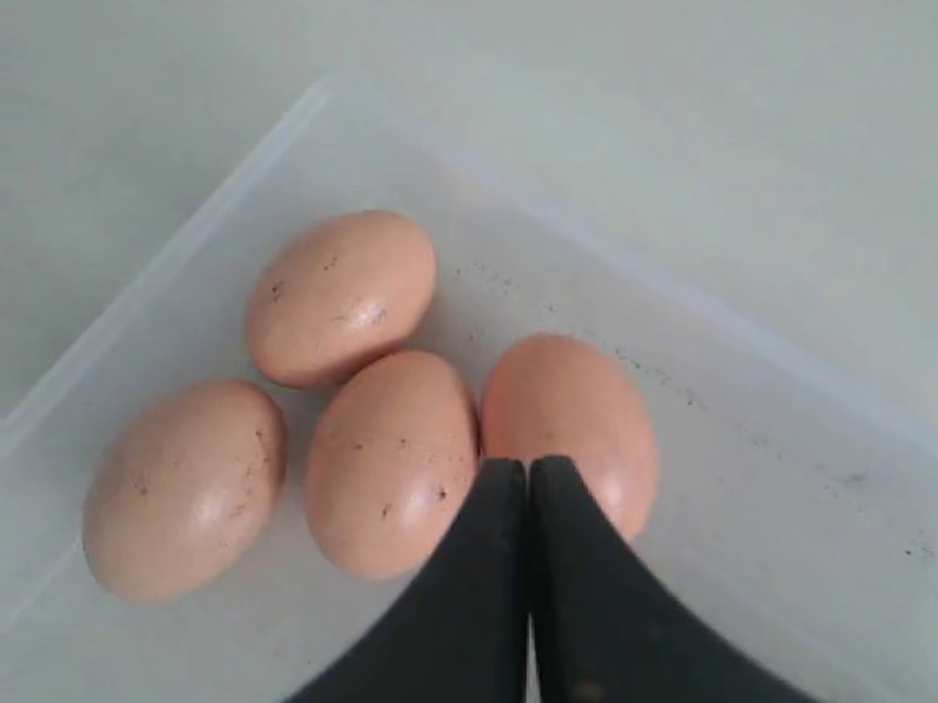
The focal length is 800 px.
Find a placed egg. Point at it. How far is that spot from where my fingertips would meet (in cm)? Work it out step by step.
Where the fingertips would meet: at (525, 520), depth ≈ 12.0 cm
Placed egg: at (185, 488), depth ≈ 18.5 cm
Forward = object depth − fingertip depth = 18.5 − 12.0 = 6.5 cm
Right of the fingertips ≈ -7.8 cm
Down from the fingertips ≈ 1.1 cm
Total distance = √(forward² + right² + down²) = √(6.5² + (-7.8)² + 1.1²) = 10.2 cm
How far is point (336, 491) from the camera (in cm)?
18.4
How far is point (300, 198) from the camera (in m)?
0.258
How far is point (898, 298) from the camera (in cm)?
24.5
